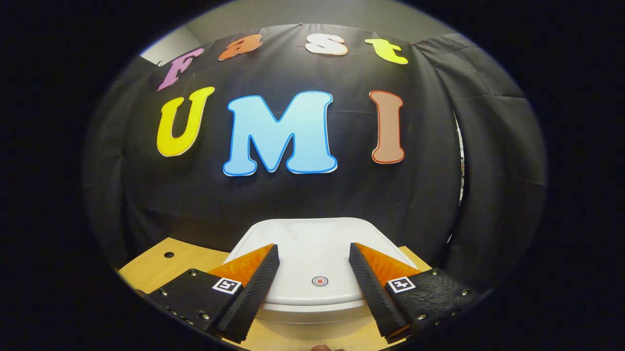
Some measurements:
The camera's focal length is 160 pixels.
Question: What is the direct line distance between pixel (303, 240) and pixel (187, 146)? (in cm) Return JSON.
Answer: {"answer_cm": 50.7}

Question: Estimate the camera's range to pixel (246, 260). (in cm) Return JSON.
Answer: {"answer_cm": 10.5}

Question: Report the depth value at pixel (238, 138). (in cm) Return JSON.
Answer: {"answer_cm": 41.8}

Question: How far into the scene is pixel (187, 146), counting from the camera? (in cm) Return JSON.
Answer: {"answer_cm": 38.5}

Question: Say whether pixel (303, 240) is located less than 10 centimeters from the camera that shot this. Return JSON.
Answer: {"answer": false}

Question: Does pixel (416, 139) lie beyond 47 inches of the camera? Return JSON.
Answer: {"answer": false}

